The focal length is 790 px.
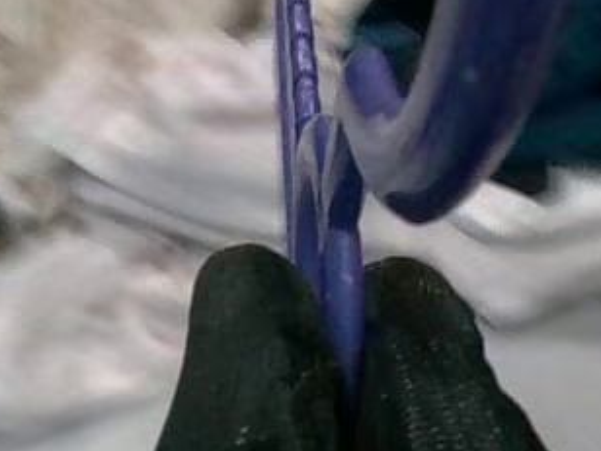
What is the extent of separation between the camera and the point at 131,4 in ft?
1.471

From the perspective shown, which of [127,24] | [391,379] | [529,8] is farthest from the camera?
[127,24]

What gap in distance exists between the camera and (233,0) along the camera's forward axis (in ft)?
1.421

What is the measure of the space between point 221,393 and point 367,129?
25mm

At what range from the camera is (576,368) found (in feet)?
0.881

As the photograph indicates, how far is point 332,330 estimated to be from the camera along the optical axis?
8.0 cm

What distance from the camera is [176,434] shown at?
6.4 centimetres

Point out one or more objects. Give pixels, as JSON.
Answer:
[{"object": "hanger", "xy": [299, 45]}]

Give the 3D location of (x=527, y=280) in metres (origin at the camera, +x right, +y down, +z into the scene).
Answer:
(0.079, 0.019, 0.277)

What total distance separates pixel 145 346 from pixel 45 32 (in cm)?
22.8

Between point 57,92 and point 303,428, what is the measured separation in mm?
321

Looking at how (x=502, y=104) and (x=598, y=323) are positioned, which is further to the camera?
(x=598, y=323)

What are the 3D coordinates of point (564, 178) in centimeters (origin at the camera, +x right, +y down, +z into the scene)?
(10.0, -1.7, 30.1)

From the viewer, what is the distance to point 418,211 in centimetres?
6.1

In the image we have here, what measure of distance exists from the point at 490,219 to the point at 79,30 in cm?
27.1

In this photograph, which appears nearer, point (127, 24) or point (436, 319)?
point (436, 319)

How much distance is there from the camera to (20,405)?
259mm

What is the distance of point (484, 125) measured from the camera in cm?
5.5
